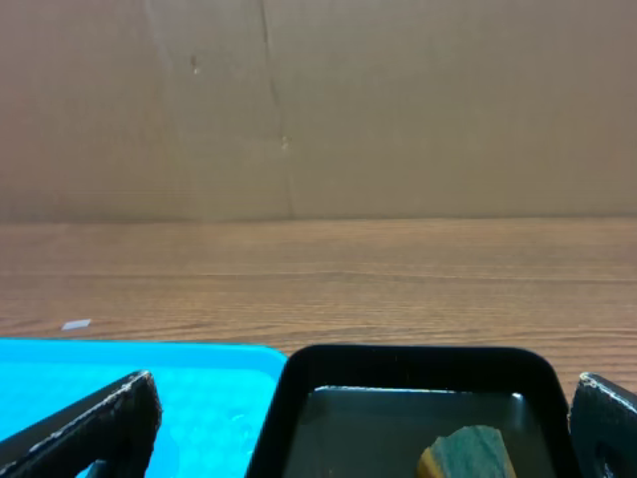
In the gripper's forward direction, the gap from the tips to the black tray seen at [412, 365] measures 18.4 centimetres.
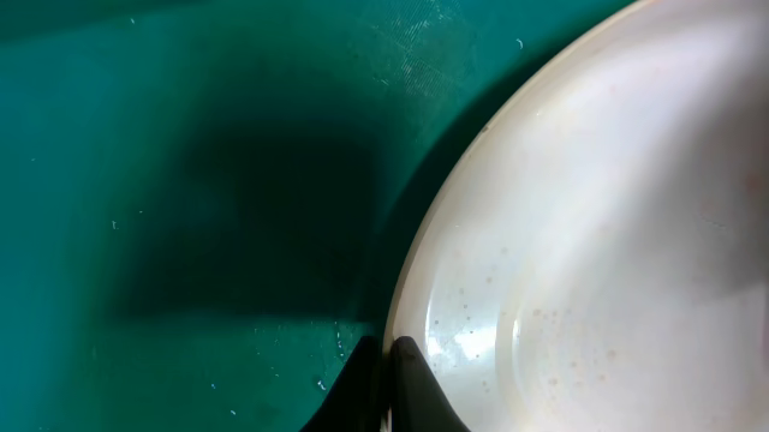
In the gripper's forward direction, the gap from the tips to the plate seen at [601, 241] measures 2.3 centimetres.
